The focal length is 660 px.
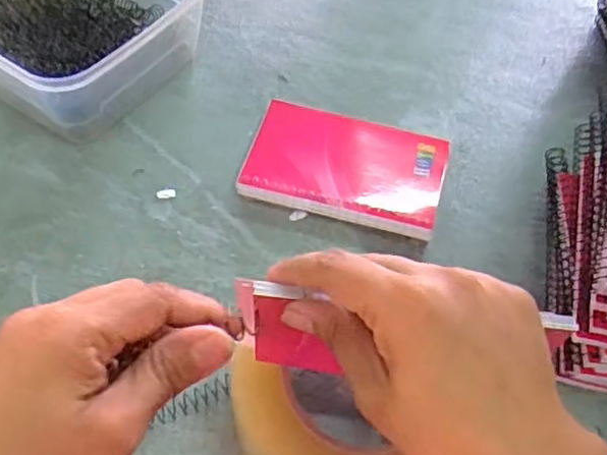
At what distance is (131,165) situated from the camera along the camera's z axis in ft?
1.52

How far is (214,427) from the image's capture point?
36.0 cm

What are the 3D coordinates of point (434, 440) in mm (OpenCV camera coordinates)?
(43, 71, 217)

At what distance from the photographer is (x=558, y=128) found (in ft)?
1.66

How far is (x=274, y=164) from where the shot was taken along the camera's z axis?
446 millimetres

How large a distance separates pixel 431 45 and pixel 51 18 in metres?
0.31

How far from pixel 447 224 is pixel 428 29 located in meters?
0.21

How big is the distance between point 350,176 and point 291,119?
6.4 cm

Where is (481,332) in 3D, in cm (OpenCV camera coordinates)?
(5.9, 3.5, 21.9)

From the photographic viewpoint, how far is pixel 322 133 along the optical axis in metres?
0.47

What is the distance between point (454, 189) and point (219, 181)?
166 mm

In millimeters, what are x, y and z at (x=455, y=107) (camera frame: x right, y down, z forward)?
(119, -94, 512)

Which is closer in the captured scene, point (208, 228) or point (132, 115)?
point (208, 228)

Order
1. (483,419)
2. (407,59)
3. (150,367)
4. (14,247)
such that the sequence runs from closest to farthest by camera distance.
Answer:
(483,419), (150,367), (14,247), (407,59)

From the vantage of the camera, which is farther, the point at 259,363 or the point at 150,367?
the point at 259,363

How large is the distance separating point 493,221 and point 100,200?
0.27 meters

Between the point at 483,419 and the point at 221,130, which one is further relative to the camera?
the point at 221,130

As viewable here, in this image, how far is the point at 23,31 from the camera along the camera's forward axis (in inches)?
20.69

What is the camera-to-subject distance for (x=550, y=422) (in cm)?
22.0

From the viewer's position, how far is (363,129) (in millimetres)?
472

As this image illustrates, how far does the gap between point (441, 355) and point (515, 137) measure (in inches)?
12.75

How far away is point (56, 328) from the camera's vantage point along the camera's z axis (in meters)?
0.22

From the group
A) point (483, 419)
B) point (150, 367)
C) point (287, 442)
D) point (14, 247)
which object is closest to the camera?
point (483, 419)
